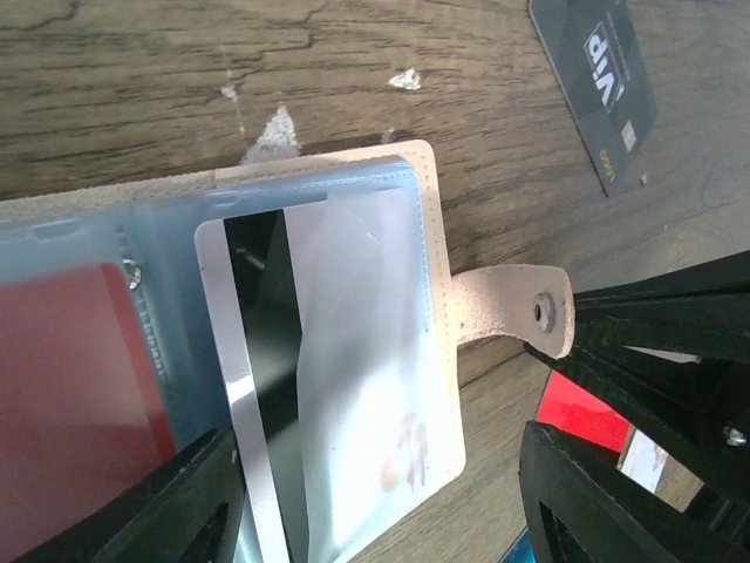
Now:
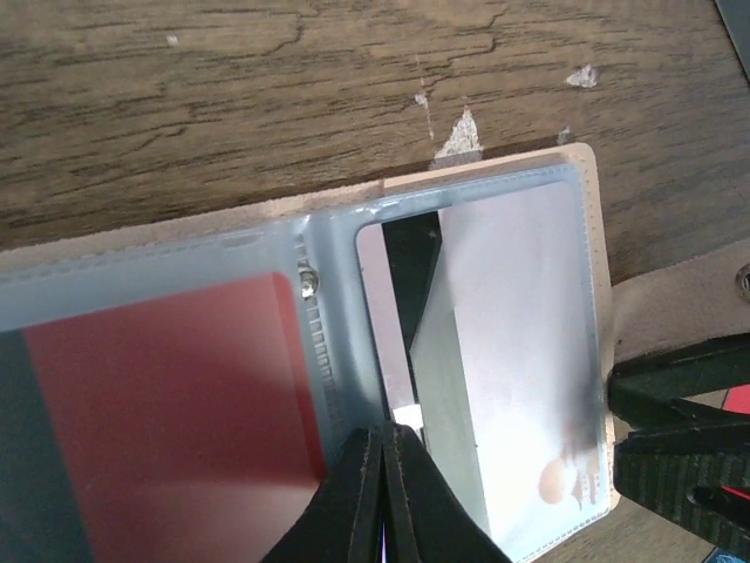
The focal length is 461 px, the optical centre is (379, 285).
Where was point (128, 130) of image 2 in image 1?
out of view
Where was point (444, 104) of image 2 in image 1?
[256, 99]
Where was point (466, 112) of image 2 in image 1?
[282, 107]
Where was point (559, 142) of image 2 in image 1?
[383, 141]
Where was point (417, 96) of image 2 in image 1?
[224, 89]
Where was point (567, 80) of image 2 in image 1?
[391, 81]
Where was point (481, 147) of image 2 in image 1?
[298, 144]
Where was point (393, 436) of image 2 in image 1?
moved
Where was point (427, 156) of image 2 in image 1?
[237, 152]
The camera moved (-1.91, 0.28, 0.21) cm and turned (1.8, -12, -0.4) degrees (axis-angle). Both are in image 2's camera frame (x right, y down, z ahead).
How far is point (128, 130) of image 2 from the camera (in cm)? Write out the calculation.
Same point in image 1: out of view, so can't triangulate
Depth by eye ≈ 7.4 cm
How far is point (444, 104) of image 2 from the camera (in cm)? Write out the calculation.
Same point in image 1: (256, 99)
Lens distortion: small
Without the rotation = (256, 99) rotated by (-1.8, 12, 0.4) degrees = (357, 121)
Disparity in x = 357 - 444 = -87 px
Pixels from centre = 357 - 379 = -22 px
Depth = (focal length * move right - pixels from centre * move ahead) / disparity = (461 * (-1.91) - (-22) * 0.21) / (-87) = (-880.51 - (-4.62)) / (-87) = -875.89 / (-87) = 10.1 cm
